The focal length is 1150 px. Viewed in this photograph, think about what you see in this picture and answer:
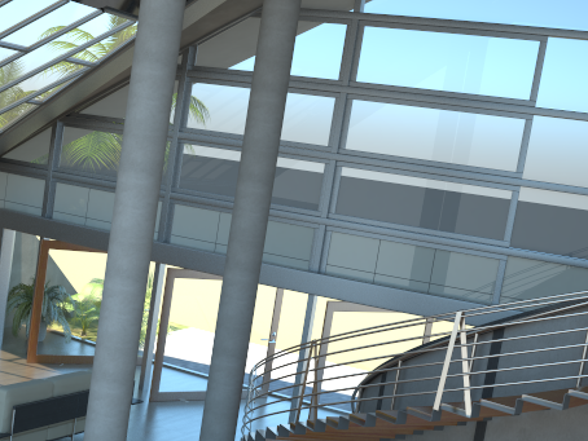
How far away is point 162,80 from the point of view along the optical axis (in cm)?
973

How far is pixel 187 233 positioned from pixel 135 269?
23.0ft

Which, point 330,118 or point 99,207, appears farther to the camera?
point 99,207

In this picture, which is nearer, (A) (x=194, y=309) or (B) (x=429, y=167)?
(B) (x=429, y=167)

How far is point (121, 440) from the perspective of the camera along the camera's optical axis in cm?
996

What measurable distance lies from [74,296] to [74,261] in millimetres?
567

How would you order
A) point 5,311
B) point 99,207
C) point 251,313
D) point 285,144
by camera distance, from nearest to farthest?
point 251,313 < point 285,144 < point 99,207 < point 5,311

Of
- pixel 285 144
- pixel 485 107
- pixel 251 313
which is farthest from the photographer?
pixel 285 144

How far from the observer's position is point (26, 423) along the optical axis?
12192mm

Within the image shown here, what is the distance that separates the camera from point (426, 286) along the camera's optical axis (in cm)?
1533

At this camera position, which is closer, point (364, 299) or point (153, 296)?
point (364, 299)

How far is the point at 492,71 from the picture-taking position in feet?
49.4

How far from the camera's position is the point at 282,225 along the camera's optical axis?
1612 cm

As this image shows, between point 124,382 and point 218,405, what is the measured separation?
90.1 inches

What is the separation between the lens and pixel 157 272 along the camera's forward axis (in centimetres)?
1699

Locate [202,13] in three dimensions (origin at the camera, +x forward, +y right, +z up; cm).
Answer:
(1542, -122, 272)

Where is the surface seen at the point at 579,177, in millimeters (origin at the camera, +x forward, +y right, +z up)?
(14728, 3505, 505)

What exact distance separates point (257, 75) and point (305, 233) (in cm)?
445

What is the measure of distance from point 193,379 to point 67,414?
414cm

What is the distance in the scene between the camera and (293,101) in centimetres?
1609

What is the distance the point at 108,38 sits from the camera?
50.3 feet

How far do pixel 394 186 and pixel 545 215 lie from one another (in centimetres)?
198

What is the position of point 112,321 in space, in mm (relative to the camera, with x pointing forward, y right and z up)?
(9814, -1571, -869)
